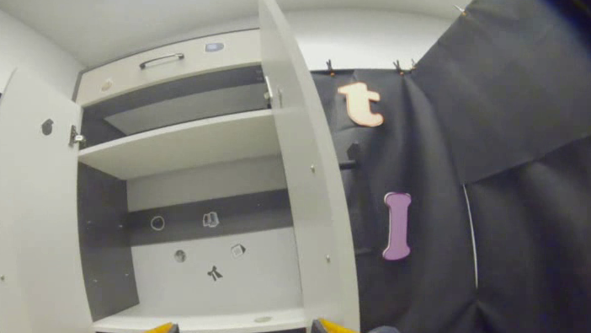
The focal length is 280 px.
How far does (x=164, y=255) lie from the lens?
2.281 ft

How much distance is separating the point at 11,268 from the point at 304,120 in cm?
48.8

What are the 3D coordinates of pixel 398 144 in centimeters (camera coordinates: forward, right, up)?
(110.8, 44.5, 12.2)

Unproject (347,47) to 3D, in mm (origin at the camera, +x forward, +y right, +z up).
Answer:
(1388, 322, 770)

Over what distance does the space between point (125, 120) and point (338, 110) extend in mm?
850

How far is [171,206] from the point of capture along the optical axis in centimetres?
74.4

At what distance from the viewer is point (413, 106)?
46.46 inches

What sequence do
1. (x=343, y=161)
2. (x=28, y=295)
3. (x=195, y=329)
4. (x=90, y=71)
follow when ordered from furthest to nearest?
1. (x=343, y=161)
2. (x=90, y=71)
3. (x=195, y=329)
4. (x=28, y=295)

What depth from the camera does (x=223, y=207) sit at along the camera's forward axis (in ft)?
2.492

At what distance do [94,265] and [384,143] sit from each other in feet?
3.690

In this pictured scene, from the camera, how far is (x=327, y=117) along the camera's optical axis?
1.156 meters

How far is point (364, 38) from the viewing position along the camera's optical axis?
1435 millimetres

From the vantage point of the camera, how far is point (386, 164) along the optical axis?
1070mm

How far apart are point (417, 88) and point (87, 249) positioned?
1.491 m

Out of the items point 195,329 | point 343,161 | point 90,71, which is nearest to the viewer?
point 195,329

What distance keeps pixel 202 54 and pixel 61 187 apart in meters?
0.469

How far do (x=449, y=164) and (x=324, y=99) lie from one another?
633 mm

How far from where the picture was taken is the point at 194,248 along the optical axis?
28.12 inches

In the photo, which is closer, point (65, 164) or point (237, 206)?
point (65, 164)

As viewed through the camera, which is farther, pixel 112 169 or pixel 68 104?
pixel 112 169

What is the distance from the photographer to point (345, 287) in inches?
7.62

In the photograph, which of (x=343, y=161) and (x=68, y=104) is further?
(x=343, y=161)

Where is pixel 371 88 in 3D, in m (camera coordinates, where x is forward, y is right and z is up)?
(1.228, 0.377, 0.436)
